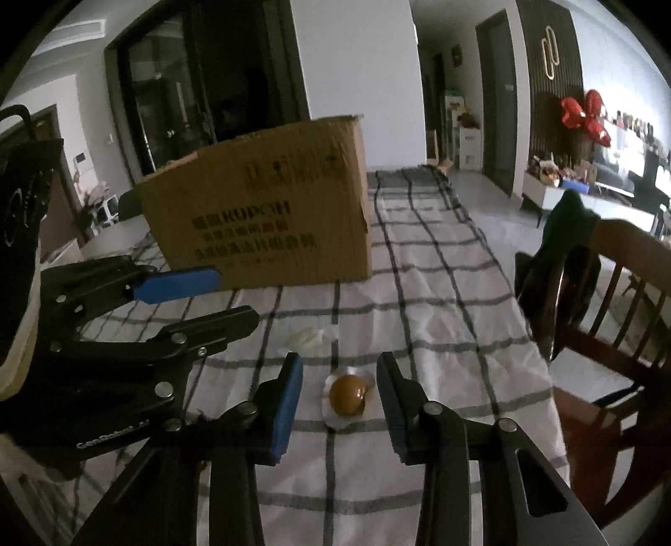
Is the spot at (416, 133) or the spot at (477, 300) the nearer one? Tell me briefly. Should be the spot at (477, 300).
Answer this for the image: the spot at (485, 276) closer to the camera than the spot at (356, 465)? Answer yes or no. No
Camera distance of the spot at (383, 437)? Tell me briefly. It's 5.4 in away.
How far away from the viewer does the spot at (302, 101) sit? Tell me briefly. Around 42.4 in.
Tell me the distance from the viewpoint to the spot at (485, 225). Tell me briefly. Depth: 68.1 in.
